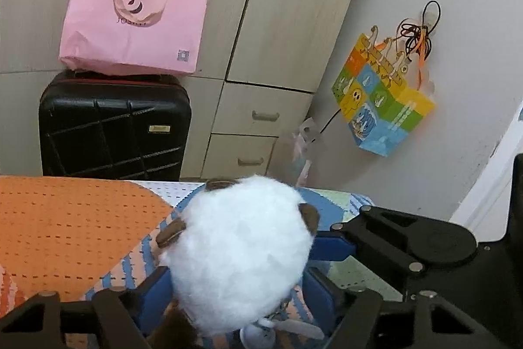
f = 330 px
Is the breadth of the round white plush toy smaller than 3.6 cm?
Nope
How far away from the viewer does the black suitcase sit (centimeters)?
66.2 cm
Which of the colourful bag at (383, 102) and the patchwork cloth is at the front, depth-wise?
The patchwork cloth
Could you estimate how far the pink tote bag at (135, 24) is from the camera (centimeters)?
61.9 cm
Camera-to-round white plush toy range (centimeters)?
13.9 cm
